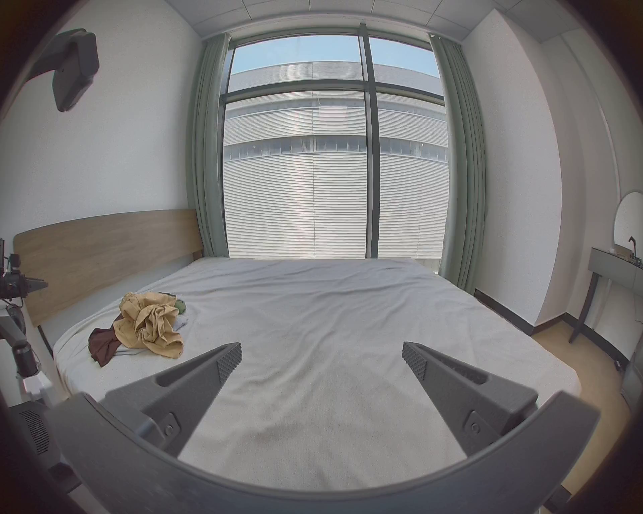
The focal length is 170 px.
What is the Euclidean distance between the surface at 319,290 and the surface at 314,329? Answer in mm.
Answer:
around 308 millimetres
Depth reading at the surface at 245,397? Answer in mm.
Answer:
around 311 millimetres
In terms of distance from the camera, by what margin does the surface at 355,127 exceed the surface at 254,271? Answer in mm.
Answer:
around 217 millimetres
